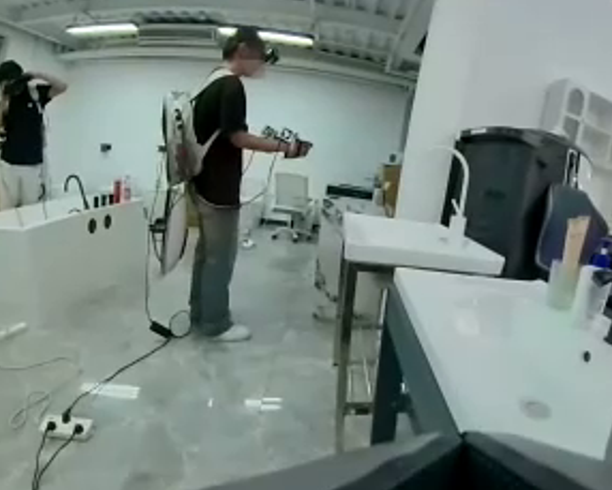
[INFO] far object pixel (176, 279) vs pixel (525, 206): pixel (176, 279)
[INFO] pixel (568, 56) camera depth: 199 cm
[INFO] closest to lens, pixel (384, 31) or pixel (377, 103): pixel (384, 31)
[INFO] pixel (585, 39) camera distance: 193 cm
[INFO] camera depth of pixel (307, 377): 154 cm
